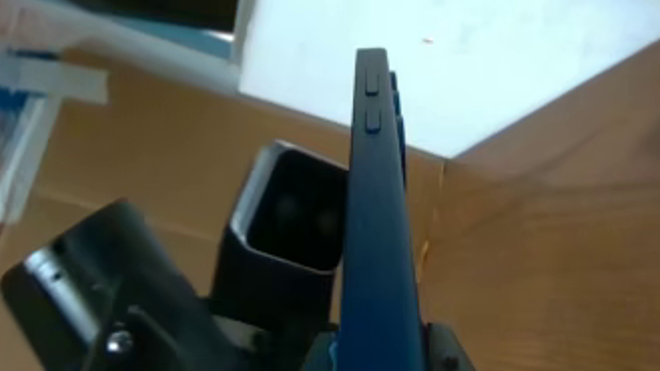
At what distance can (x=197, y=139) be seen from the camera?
3.164 ft

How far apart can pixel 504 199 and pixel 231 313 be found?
22.98 inches

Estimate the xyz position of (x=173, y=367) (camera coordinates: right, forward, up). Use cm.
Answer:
(-4.2, 18.3, -4.9)

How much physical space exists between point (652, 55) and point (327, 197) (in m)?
0.433

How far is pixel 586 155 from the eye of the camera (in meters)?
0.616

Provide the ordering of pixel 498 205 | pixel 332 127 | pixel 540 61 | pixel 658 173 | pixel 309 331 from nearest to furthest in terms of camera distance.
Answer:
pixel 309 331 → pixel 658 173 → pixel 540 61 → pixel 498 205 → pixel 332 127

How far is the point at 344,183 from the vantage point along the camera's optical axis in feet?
0.820

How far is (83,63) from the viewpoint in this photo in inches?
37.30

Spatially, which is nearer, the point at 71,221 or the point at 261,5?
the point at 261,5

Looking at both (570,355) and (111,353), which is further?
(570,355)

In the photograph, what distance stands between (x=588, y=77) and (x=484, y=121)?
202 mm

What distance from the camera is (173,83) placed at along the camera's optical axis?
969 mm

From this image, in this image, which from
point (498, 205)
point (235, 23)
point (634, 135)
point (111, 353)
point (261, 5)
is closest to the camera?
point (111, 353)

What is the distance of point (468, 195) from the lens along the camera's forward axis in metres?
0.891

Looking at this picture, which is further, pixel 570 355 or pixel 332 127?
pixel 332 127

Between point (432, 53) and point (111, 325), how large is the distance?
55.9 cm

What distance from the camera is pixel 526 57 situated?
64.5cm

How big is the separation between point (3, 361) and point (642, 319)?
77.1 cm

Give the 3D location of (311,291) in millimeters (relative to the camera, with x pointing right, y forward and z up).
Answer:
(-6, 251, -40)

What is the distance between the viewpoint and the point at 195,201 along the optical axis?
94.6 centimetres

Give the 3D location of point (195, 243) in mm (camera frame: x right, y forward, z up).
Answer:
(-187, 933, -80)

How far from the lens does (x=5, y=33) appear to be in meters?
0.933

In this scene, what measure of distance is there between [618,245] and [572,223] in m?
0.081
